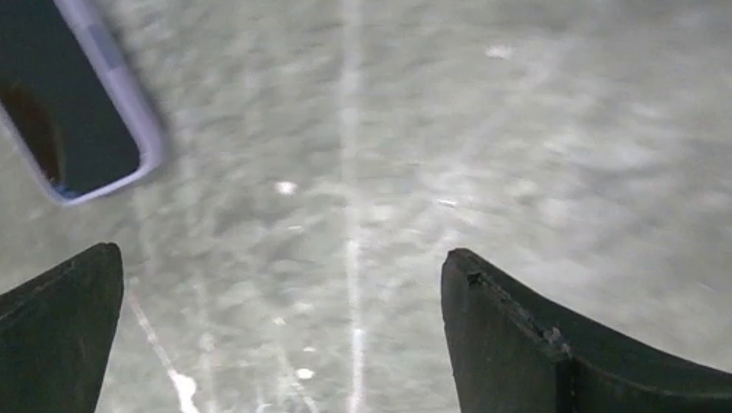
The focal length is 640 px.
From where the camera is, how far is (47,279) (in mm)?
111

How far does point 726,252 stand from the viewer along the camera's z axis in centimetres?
20.5

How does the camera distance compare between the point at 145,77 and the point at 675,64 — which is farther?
the point at 145,77

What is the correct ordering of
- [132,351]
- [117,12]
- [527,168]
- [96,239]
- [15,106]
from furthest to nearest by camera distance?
[132,351]
[96,239]
[15,106]
[117,12]
[527,168]

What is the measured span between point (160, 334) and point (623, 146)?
0.775 ft

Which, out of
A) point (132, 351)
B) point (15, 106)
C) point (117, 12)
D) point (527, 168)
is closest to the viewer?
point (527, 168)

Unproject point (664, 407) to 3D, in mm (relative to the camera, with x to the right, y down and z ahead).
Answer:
(26, 18, 60)

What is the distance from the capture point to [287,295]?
27.9 centimetres

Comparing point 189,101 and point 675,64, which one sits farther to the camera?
point 189,101

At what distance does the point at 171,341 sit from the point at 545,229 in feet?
0.650

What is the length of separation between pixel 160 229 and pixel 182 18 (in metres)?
0.102

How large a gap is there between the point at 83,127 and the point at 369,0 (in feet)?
0.453

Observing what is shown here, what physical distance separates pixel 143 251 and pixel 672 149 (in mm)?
226

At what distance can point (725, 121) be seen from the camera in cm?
18.8

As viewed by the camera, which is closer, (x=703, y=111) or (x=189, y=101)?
(x=703, y=111)

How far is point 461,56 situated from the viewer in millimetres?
205

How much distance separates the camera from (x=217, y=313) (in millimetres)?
301

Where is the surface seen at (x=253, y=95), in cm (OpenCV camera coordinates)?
(-4.3, -4.2, 23.9)

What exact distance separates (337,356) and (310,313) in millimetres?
23

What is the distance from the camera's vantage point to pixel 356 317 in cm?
27.1

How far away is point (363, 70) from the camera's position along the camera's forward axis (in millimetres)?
219

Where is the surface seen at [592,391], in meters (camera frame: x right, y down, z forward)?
(0.025, 0.020, 0.074)

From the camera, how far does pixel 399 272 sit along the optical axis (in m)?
0.252
